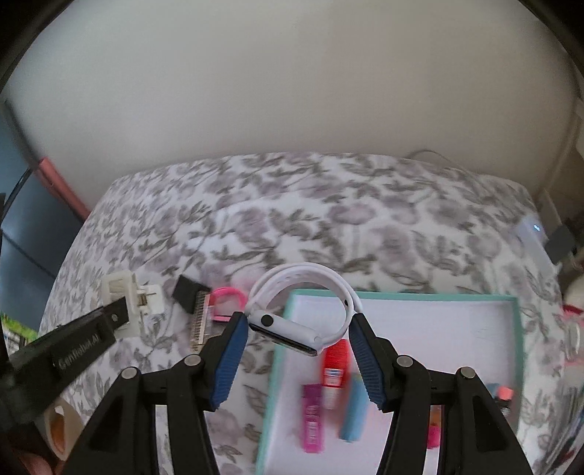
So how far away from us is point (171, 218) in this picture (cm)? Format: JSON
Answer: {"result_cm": 41}
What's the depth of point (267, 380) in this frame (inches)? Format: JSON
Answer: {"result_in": 8}
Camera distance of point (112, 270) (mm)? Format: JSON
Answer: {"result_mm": 374}
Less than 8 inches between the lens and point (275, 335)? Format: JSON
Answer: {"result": true}
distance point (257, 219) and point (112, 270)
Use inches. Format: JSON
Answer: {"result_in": 14}
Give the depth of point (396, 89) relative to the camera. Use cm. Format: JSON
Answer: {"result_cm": 30}
